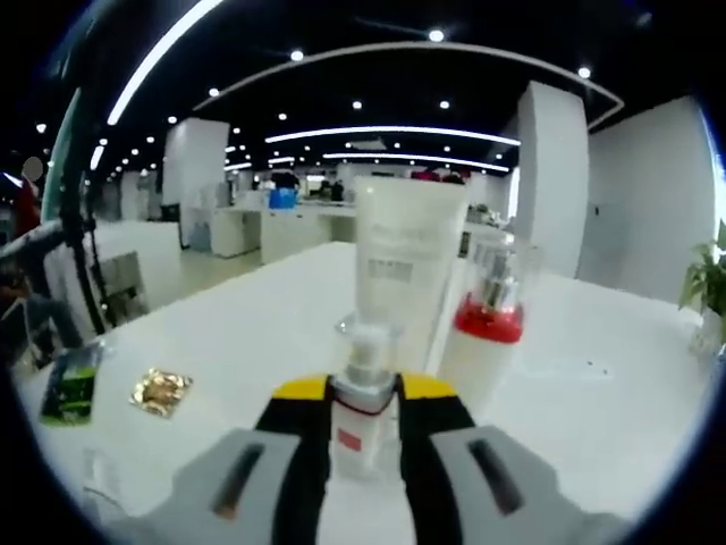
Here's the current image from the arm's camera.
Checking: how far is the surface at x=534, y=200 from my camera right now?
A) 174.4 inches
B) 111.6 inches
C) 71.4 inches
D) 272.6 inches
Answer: C
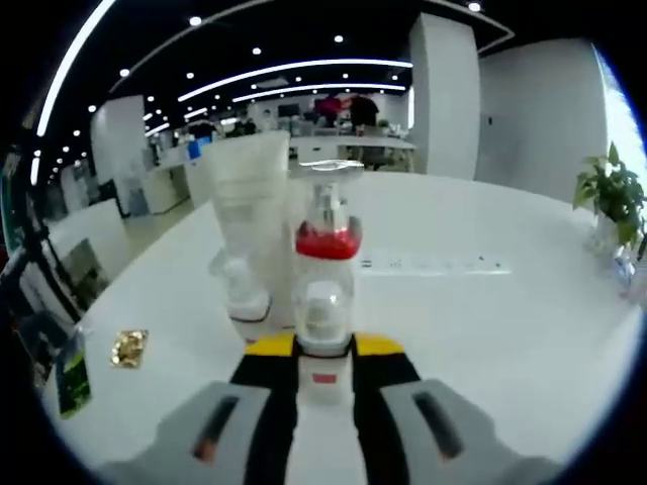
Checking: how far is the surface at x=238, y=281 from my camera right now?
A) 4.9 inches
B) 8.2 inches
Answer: A
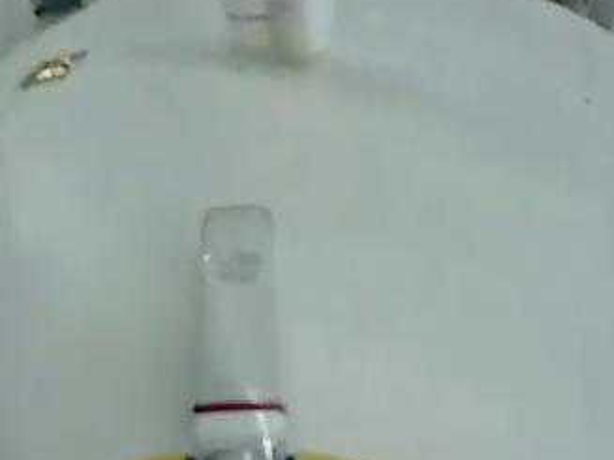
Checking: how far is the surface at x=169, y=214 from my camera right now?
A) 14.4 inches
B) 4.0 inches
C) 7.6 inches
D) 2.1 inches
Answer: C
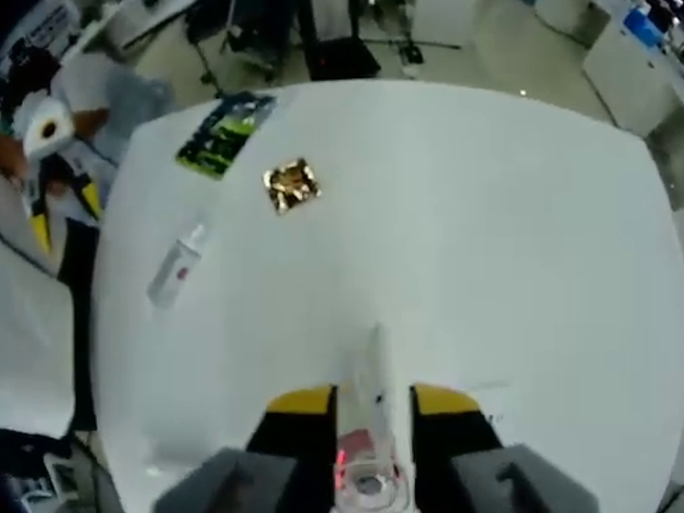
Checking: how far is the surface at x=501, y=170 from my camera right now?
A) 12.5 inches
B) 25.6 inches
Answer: A
